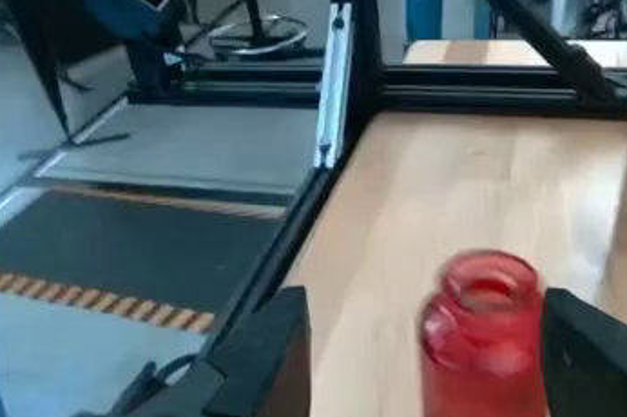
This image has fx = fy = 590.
fingertip offset to the red vase = right 3.0 centimeters / down 7.2 centimeters / forward 7.7 centimeters
